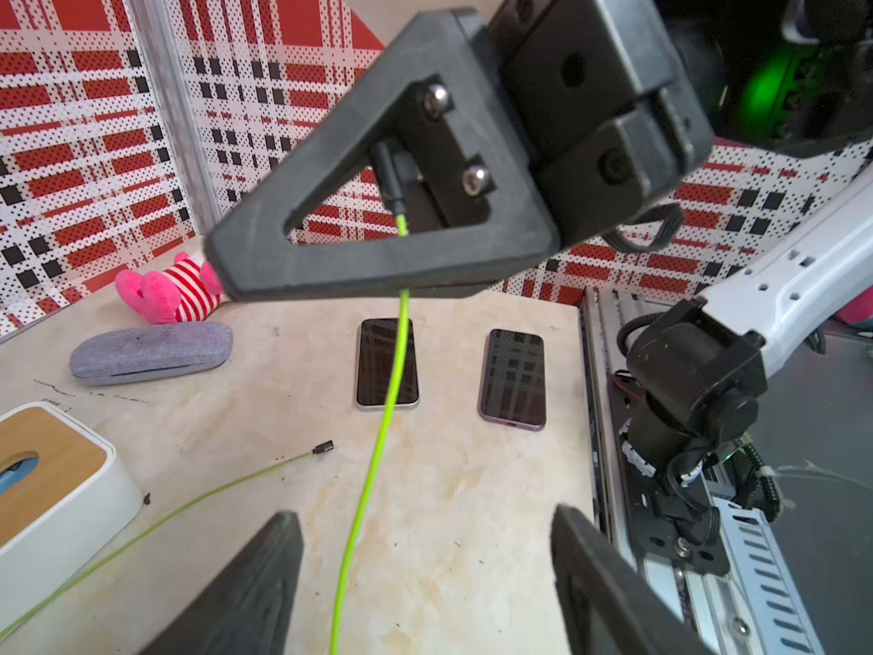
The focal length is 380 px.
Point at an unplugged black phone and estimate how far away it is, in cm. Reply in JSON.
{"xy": [513, 385], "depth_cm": 44.0}
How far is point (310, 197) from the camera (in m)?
0.09
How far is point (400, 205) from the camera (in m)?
0.10
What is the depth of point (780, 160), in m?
0.49
